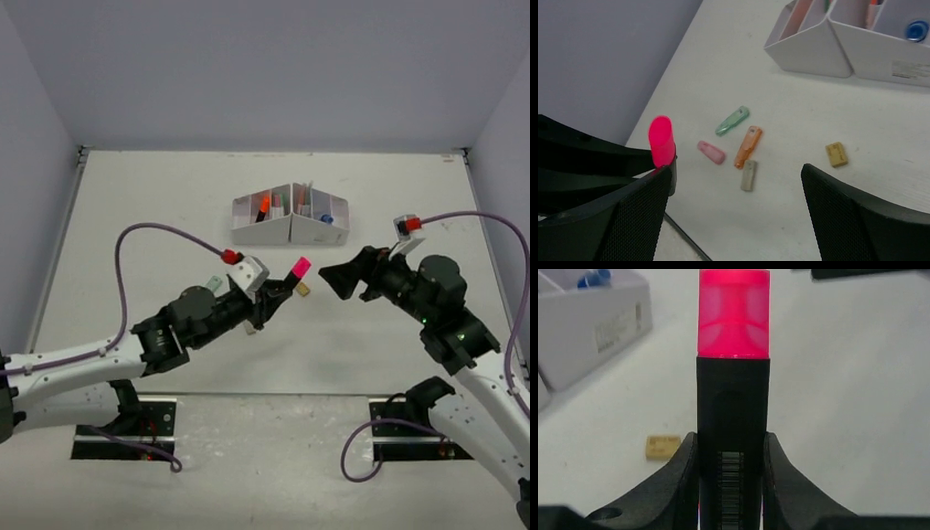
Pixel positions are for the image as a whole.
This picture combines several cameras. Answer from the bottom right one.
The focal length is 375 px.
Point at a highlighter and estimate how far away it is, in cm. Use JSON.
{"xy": [733, 397], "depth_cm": 12.7}
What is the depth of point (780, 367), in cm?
45.4
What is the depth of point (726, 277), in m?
0.121
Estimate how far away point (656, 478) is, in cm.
10.0
